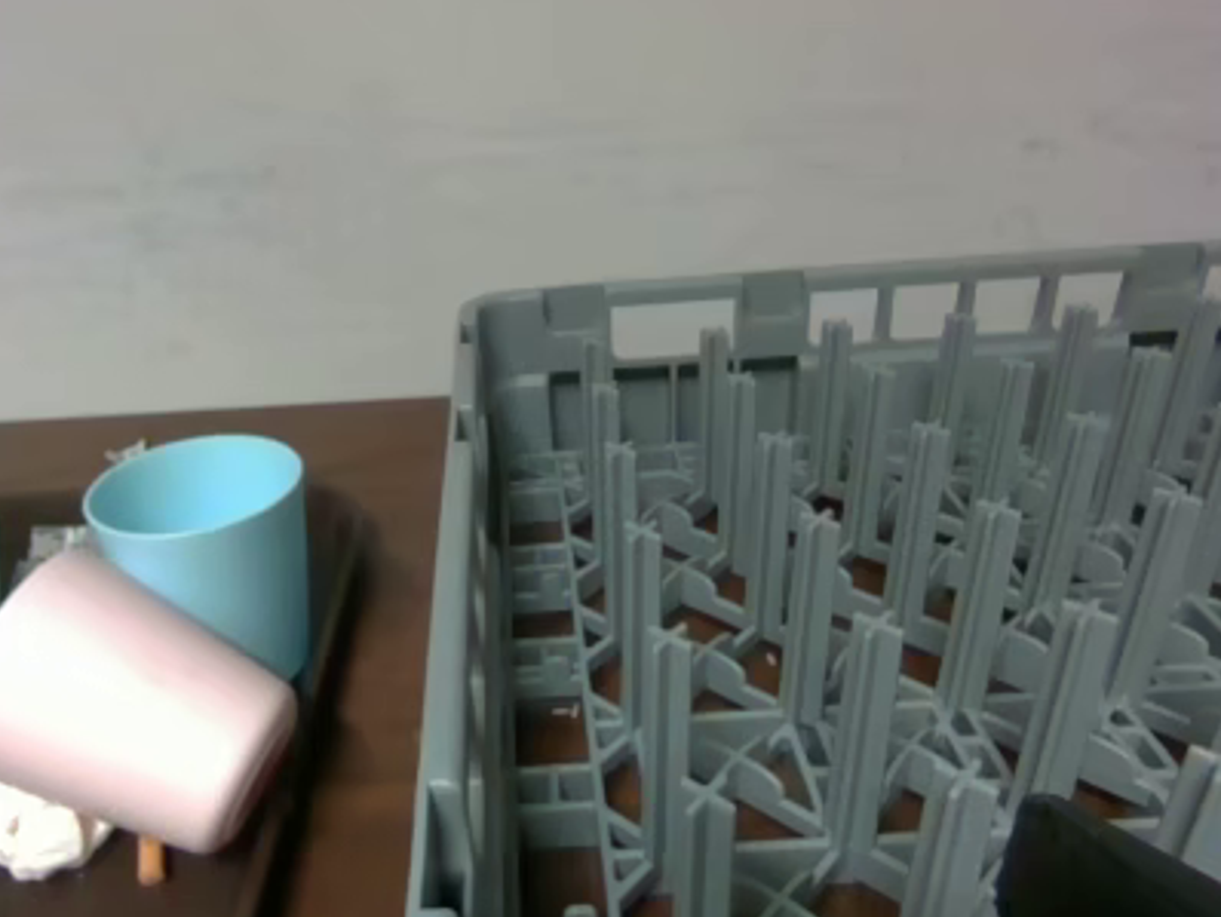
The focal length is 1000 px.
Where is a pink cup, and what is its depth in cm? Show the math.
Position in the image: (118, 716)
Edge pixels: (68, 805), (177, 612)
Size in the image = √((177 - 68)² + (805 - 612)²) = 222 px
Real size ≈ 6.4 cm
Depth = focal length · real size / size in the image = 1000 · 6.4 / 222 = 28.8 cm
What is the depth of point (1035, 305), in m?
0.472
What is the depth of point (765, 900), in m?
0.272
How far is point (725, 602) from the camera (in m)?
0.389
